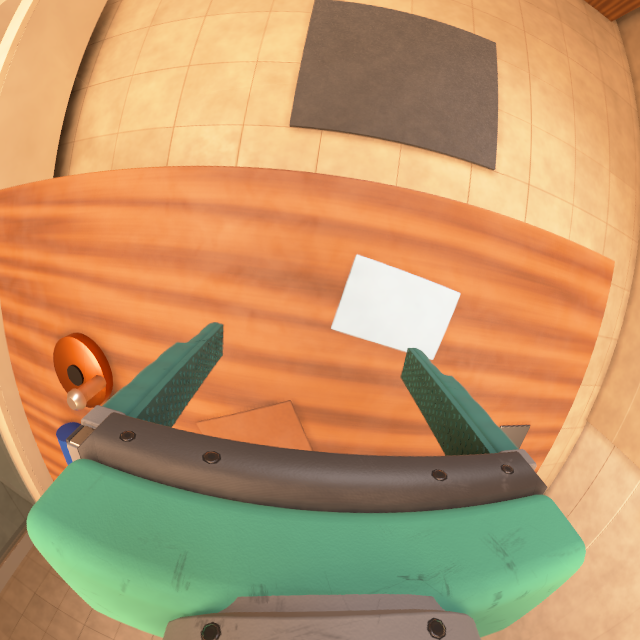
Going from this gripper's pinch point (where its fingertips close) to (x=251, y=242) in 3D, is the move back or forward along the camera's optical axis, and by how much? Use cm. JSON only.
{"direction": "forward", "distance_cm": 7.8}

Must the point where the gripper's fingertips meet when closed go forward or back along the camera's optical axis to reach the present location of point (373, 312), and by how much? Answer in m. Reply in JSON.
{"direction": "forward", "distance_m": 0.094}

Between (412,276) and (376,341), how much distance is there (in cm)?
7.6

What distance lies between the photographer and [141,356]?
0.321 m

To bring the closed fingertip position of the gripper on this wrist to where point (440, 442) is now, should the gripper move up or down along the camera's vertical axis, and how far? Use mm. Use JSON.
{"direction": "down", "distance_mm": 40}

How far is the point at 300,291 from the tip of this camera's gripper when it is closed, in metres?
0.106

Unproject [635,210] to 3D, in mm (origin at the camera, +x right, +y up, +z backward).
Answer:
(1822, 632, -964)

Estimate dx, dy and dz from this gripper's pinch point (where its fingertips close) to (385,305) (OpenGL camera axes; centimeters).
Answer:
(6.9, 3.7, -9.2)

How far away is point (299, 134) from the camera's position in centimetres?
96.4

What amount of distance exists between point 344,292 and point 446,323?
0.379 feet

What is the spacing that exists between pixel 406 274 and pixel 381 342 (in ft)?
0.246

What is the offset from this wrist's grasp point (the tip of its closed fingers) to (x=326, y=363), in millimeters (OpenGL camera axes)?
(10, -24, -113)

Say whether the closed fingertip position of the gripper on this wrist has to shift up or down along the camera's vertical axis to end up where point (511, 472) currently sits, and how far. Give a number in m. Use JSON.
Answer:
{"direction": "down", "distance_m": 0.022}

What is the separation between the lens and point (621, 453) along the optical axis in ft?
3.213

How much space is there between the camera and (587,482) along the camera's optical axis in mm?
1167

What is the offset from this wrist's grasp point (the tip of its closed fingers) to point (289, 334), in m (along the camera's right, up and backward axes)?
(-0.028, 0.007, -0.104)

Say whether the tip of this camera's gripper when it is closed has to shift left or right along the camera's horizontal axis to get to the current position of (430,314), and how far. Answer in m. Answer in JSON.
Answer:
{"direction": "right", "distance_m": 0.119}

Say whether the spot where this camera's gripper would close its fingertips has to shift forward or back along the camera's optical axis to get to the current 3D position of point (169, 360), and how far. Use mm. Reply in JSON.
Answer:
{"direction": "back", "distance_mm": 75}

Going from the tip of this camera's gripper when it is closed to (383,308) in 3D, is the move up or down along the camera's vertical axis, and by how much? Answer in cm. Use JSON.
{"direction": "up", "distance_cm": 3.4}

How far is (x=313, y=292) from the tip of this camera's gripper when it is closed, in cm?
10.4
